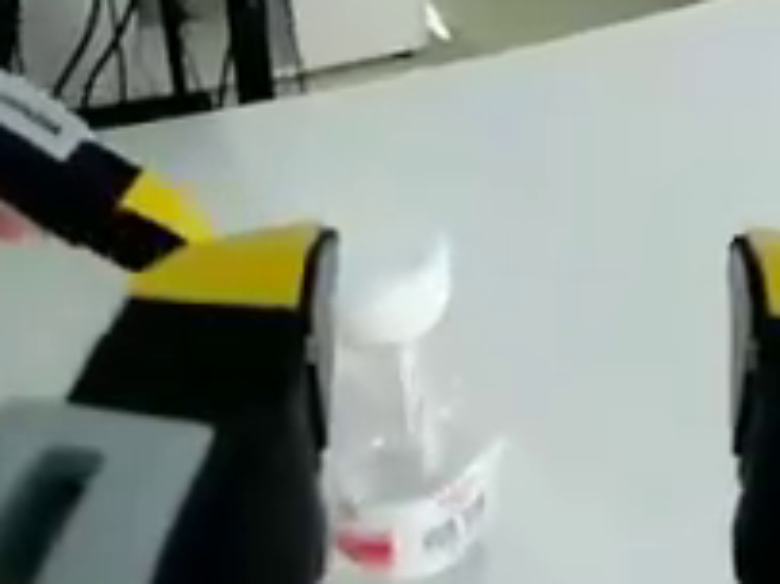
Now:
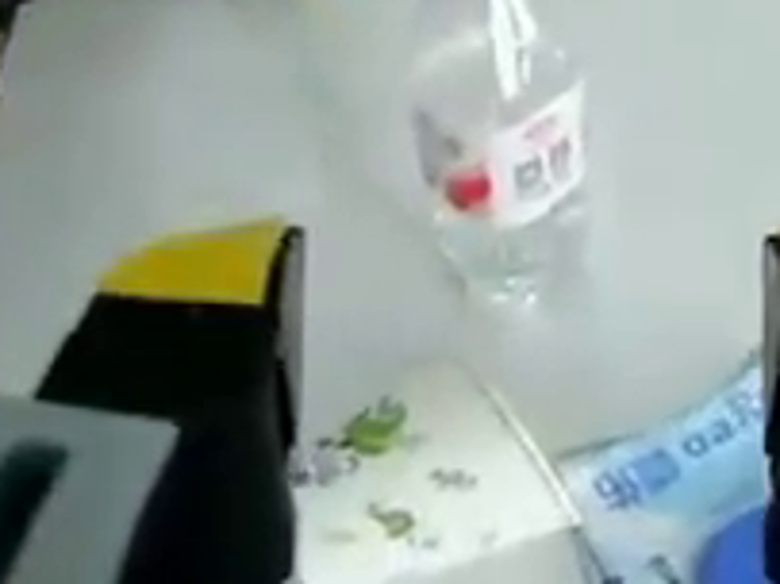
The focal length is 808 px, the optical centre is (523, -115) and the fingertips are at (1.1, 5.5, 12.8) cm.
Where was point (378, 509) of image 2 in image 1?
out of view
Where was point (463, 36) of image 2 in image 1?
[369, 395]
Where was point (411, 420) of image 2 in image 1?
out of view
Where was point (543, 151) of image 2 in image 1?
[458, 513]
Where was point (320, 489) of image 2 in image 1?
out of view
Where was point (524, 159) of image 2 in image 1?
[437, 524]
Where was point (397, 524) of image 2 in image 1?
out of view
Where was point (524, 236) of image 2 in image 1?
[429, 580]
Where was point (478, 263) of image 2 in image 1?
out of view
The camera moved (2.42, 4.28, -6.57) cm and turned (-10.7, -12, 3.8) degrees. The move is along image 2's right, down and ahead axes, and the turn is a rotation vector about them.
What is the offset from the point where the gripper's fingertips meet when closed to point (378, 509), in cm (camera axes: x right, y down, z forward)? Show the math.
Same point in image 1: out of view, so can't triangulate
Estimated depth ≈ 17.1 cm
Right of the camera ≈ -4.0 cm
Down from the camera ≈ 17.2 cm
From the fingertips = (right, down, depth) − fingertips = (-4.0, 17.2, 17.1) − (1.1, 5.5, 12.8) = (-5.1, 11.7, 4.3) cm
Is that point where the fingertips would close? no
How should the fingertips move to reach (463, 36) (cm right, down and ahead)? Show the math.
Same point in image 1: (369, 395)
Lens distortion: too large to triangulate
Estimated depth ≈ 24.4 cm
Right of the camera = (x − centre x) × depth ÷ focal length = (463 − 523) × 24.4 ÷ 808 = -1.8 cm
Down from the camera = (y − centre y) × depth ÷ focal length = (36 − (-115)) × 24.4 ÷ 808 = 4.6 cm
From the fingertips = (right, down, depth) − fingertips = (-1.8, 4.6, 24.4) − (1.1, 5.5, 12.8) = (-2.9, -0.9, 11.6) cm
Is that point where the fingertips would close? no
